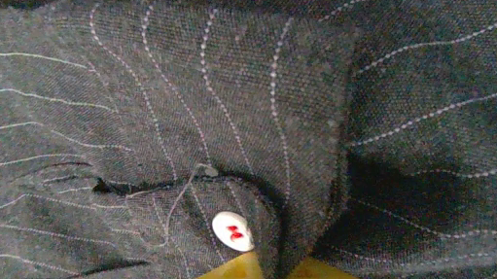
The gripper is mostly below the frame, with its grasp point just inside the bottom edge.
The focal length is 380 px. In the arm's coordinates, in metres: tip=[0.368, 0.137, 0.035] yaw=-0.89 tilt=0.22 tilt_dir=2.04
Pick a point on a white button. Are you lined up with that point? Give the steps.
White button: pixel (232, 231)
Where the gripper would land: (279, 235)
Error right in the picture ~ -0.010 m
Error up in the picture ~ 0.008 m
Picture right, in the arm's axes = (cos(yaw), sin(yaw)) = (cos(-0.89), sin(-0.89)) = (0.629, -0.777)
Picture up, in the arm's axes = (-sin(yaw), cos(yaw)) = (0.777, 0.629)
Move = error right * picture right + error up * picture up = -0.010 * (0.629, -0.777) + 0.008 * (0.777, 0.629) = (0.000, 0.013) m
Target = tip + move = (0.368, 0.137) + (0.000, 0.013) = (0.368, 0.150) m
Distance to move = sqrt(0.000**2 + 0.013**2) = 0.013 m
Lined up (within 0.02 m)? 0.013 < 0.02, so yes
